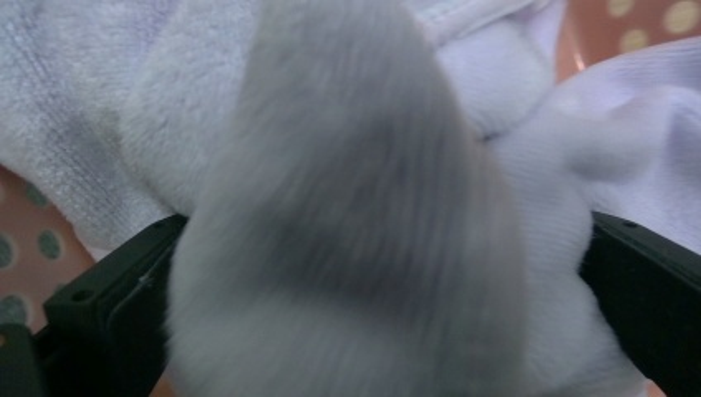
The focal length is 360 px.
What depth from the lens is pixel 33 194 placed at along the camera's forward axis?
3.27 inches

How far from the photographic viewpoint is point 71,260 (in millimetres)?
87

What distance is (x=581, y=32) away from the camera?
133 millimetres

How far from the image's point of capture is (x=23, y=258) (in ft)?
0.30

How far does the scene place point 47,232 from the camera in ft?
0.29

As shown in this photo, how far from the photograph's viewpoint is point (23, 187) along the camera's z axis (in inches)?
3.21

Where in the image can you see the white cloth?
(348, 215)

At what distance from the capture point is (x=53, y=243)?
8.6cm

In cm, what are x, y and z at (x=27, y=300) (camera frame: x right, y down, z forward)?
(-7.6, 2.4, 8.4)

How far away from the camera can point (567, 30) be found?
133 mm
